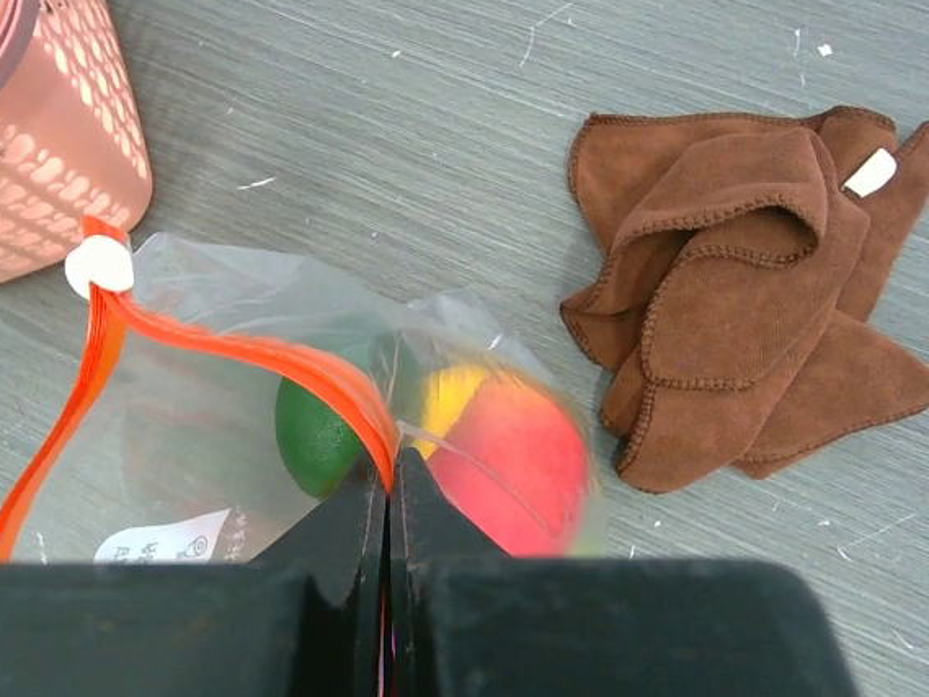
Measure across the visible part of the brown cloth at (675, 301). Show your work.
Physical size ≈ 16.4 cm
Opposite edges: (563, 305), (877, 295)
Apparent size = sqrt((877 - 563)^2 + (305 - 295)^2) = 314 px
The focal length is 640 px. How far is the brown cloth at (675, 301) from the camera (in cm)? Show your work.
Depth = focal length * physical size / apparent size = 640 * 16.4 / 314 = 33.4 cm
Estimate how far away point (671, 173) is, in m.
0.341
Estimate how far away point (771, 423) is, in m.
0.317
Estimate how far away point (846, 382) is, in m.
0.315
